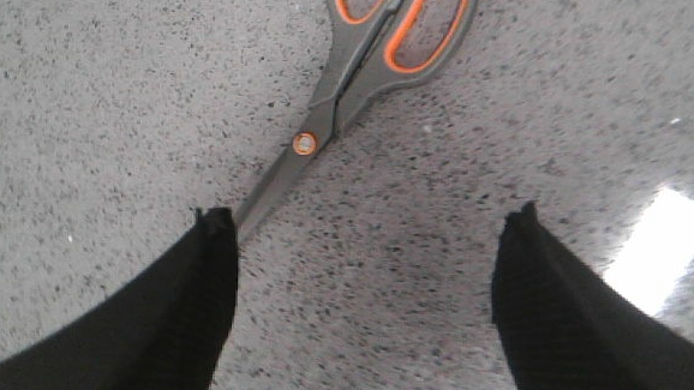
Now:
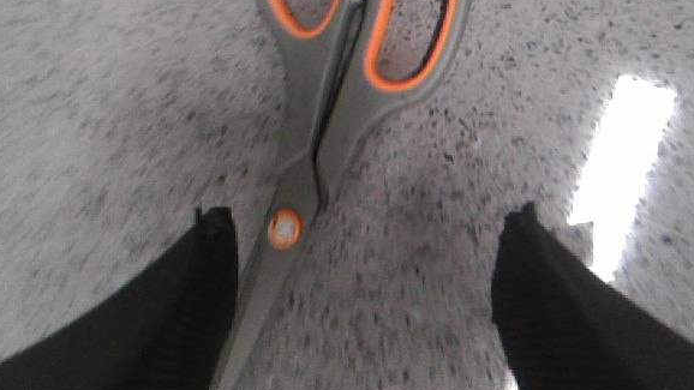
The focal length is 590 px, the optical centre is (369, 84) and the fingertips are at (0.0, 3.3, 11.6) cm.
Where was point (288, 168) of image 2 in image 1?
[317, 105]
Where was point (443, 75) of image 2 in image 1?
[436, 71]
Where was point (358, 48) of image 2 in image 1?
[384, 40]
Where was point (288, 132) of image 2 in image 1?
[323, 82]
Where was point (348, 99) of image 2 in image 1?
[368, 70]
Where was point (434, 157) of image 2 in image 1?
[417, 126]
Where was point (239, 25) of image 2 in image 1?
[309, 7]
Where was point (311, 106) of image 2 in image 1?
[342, 68]
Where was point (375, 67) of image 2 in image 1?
[392, 55]
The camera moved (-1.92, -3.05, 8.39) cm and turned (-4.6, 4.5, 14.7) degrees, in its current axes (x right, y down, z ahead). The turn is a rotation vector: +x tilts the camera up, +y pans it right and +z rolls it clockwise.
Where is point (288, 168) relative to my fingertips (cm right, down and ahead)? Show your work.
Match in image 1: (317, 105)
Lens distortion: small
Without the rotation = (317, 105) rotated by (4.6, -4.5, -14.7) degrees = (271, 77)
Shift in y = 77 - 168 = -91 px
Pixels from centre = 77 - 84 = -7 px
Depth = (focal length * move down - pixels from centre * move ahead) / shift = (590 * (-3.05) - (-7) * 8.39) / (-91) = (-1799.5 - (-58.73)) / (-91) = -1740.77 / (-91) = 19.1 cm
Right of the camera = (x - centre x) * depth / focal length = (288 - 369) * 19.1 / 590 = -2.6 cm
Down from the camera = (y - centre y) * depth / focal length = (168 - 84) * 19.1 / 590 = 2.7 cm
From the fingertips = (right, down, depth) - fingertips = (-2.6, 2.7, 19.1) - (0.0, 3.3, 11.6) = (-2.6, -0.6, 7.5) cm
If I closed now, would that point be between the fingertips? no
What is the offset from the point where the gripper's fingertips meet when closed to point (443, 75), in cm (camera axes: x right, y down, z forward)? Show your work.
Match in image 1: (436, 71)
Lens distortion: small
Without the rotation = (436, 71) rotated by (4.6, -4.5, -14.7) degrees = (379, 13)
Shift in x = 379 - 443 = -64 px
Pixels from centre = 379 - 369 = 10 px
Depth = (focal length * move right - pixels from centre * move ahead) / shift = (590 * (-1.92) - 10 * 8.39) / (-64) = (-1132.8 - 83.9) / (-64) = -1216.7 / (-64) = 19.0 cm
Right of the camera = (x - centre x) * depth / focal length = (443 - 369) * 19.0 / 590 = 2.4 cm
Down from the camera = (y - centre y) * depth / focal length = (75 - 84) * 19.0 / 590 = -0.3 cm
From the fingertips = (right, down, depth) - fingertips = (2.4, -0.3, 19.0) - (0.0, 3.3, 11.6) = (2.4, -3.6, 7.4) cm
If I closed now, would that point be between the fingertips? no
